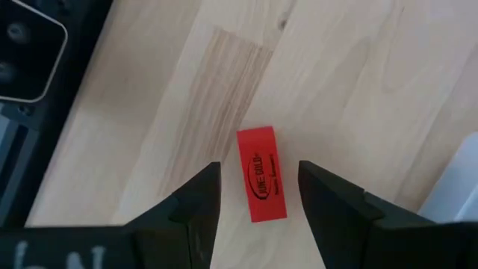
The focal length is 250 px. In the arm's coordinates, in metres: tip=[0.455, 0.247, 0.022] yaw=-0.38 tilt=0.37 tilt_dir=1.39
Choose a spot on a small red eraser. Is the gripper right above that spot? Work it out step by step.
Small red eraser: pixel (261, 184)
Where the gripper would land: (261, 170)
Error right in the picture ≈ 0.000 m
Error up in the picture ≈ -0.008 m
Picture right, in the arm's axes = (cos(yaw), sin(yaw)) = (cos(-0.38), sin(-0.38)) = (0.929, -0.371)
Picture up, in the arm's axes = (-sin(yaw), cos(yaw)) = (0.371, 0.929)
Move = error right · picture right + error up · picture up = 0.000 · (0.929, -0.371) + (-0.008) · (0.371, 0.929) = (-0.003, -0.007) m
Target = tip + move = (0.455, 0.247) + (-0.003, -0.007) = (0.452, 0.240) m
Distance to move = √((-0.003)² + (-0.007)²) = 0.008 m
Lined up (within 0.02 m)? 0.008 < 0.02, so yes
